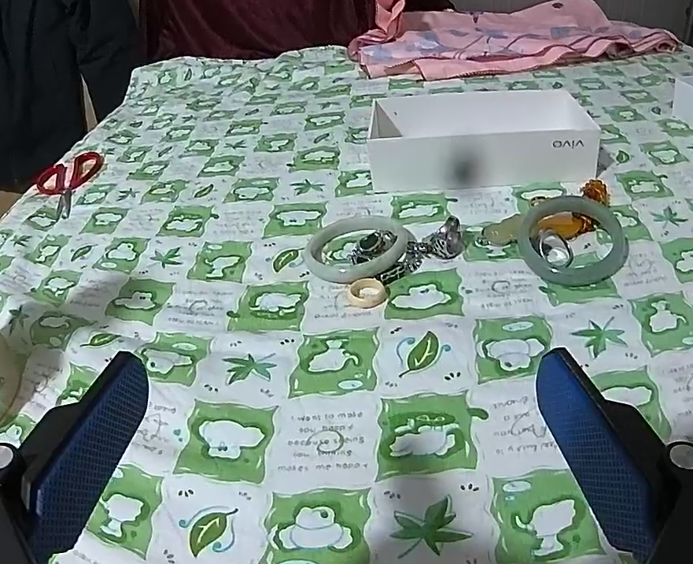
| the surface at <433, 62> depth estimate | 56.3cm |
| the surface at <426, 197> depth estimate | 36.7cm |
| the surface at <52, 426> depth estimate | 7.8cm |
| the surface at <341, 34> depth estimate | 72.7cm |
